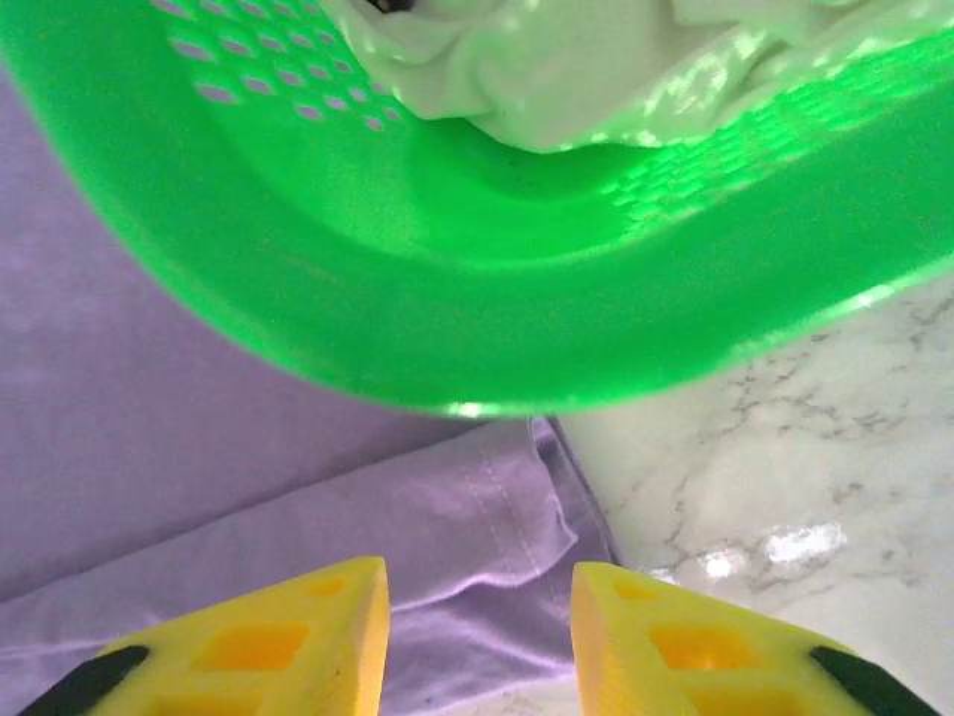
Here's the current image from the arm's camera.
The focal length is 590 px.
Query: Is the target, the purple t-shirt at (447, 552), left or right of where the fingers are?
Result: left
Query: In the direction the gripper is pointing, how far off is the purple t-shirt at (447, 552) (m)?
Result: 0.074 metres
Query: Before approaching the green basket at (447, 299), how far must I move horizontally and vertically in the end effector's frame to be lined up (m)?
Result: left by 0.005 metres / up by 0.046 metres
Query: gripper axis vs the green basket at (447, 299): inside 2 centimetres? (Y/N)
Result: N
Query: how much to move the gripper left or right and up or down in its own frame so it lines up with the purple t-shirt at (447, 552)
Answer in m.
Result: left by 0.011 metres / down by 0.061 metres
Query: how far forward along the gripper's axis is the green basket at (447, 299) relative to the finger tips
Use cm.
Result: 0.7 centimetres
